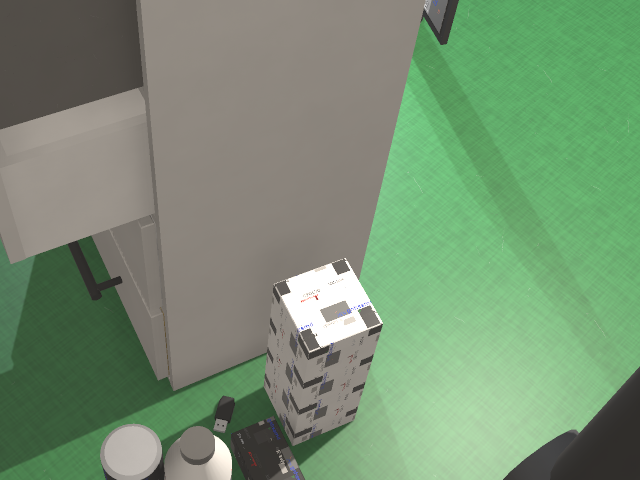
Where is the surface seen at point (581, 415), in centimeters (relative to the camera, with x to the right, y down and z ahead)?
(28.3, 19.0, 103.6)

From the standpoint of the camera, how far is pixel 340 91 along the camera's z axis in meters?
0.728

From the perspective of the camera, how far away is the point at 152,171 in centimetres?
70.5

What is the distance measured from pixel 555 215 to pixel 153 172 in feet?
2.084

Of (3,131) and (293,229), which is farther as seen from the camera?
(293,229)

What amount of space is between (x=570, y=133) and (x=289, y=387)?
22.59 inches

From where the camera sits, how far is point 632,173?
1.234 meters

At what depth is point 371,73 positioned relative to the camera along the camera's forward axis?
72.9 cm

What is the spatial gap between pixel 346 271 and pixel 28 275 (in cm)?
40.9

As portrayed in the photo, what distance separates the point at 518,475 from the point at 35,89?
523 mm

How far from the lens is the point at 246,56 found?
0.645m

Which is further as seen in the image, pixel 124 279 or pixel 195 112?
pixel 124 279

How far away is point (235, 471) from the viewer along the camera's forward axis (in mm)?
966

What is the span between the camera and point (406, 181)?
3.915 ft

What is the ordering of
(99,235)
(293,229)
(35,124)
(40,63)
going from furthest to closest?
(99,235), (293,229), (35,124), (40,63)

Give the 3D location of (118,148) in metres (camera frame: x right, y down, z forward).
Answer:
(-0.144, -0.065, 0.682)

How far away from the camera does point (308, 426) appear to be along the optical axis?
959 mm
